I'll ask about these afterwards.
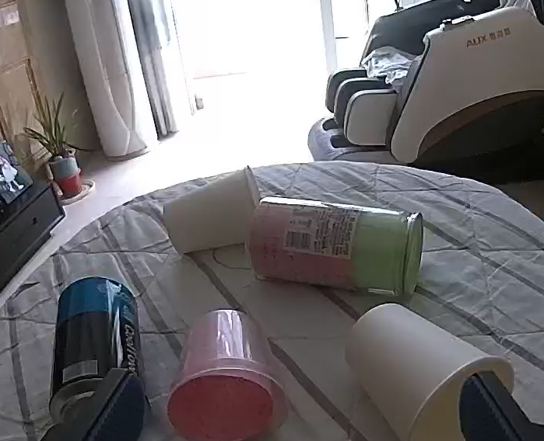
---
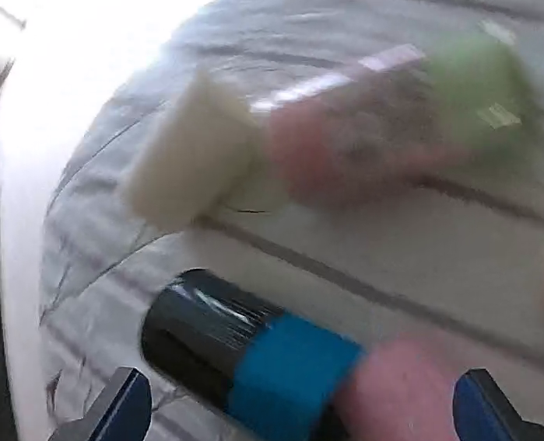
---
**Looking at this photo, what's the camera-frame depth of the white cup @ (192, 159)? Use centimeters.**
27cm

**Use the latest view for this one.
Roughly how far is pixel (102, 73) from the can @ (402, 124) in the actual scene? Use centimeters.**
170cm

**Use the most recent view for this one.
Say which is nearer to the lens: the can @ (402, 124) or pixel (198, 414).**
the can @ (402, 124)

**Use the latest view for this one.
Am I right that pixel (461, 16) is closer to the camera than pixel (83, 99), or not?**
yep

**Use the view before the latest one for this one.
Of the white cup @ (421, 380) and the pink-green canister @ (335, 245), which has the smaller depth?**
the white cup

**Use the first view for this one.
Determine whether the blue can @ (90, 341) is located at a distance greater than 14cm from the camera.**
yep

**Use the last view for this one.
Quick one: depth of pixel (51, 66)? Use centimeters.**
190cm

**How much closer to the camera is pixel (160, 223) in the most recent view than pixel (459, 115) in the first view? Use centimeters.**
138cm

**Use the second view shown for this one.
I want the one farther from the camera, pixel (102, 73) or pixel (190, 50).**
pixel (102, 73)

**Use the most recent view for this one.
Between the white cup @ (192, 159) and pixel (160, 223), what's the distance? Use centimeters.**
5cm

